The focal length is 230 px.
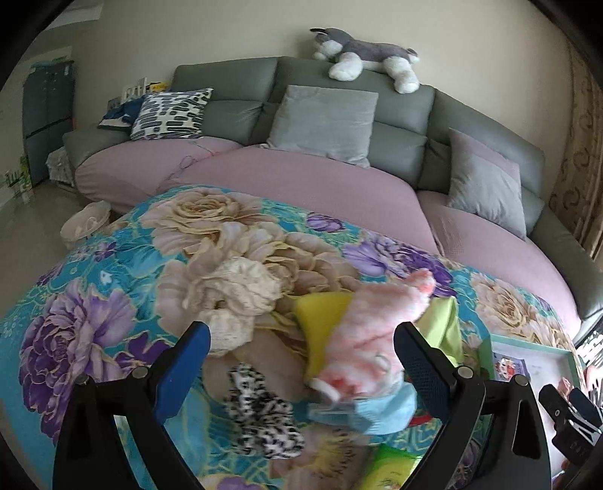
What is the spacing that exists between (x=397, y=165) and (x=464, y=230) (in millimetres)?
446

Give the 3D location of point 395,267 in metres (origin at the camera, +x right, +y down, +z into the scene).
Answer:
(0.151, 0.013, 0.347)

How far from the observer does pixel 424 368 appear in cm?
7.7

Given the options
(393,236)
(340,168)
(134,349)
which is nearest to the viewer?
(134,349)

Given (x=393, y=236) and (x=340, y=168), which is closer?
(x=393, y=236)

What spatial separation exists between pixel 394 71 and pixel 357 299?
1.093 m

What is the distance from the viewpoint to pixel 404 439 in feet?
0.498

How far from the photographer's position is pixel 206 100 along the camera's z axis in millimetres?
952

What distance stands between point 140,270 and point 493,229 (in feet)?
3.083

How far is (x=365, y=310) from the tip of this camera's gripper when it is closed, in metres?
0.083

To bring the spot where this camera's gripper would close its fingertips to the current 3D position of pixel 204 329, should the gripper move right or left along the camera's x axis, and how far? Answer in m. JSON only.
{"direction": "left", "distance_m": 0.047}

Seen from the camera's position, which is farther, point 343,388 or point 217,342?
point 217,342

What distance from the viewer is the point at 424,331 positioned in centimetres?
19.8

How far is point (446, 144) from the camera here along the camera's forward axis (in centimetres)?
80.0

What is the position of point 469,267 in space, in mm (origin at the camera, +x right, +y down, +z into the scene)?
(359, 16, 398)

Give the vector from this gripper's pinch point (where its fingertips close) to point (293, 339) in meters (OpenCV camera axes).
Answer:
(-0.007, 0.047, 0.097)

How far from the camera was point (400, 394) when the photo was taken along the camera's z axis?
5.87 inches

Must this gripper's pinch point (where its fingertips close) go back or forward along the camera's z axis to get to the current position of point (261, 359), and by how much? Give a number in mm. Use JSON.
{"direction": "forward", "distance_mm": 76}

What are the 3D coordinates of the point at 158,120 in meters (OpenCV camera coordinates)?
(-0.675, -0.665, 0.802)

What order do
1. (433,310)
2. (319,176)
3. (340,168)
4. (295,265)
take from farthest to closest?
(340,168) → (319,176) → (295,265) → (433,310)

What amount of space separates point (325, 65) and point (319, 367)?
47.26 inches

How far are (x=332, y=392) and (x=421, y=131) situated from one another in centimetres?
111.1

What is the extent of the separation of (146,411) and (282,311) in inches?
8.16

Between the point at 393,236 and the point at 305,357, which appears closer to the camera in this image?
the point at 305,357

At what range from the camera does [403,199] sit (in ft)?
2.030

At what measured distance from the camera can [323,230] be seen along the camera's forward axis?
394 mm

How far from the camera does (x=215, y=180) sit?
53.0 cm
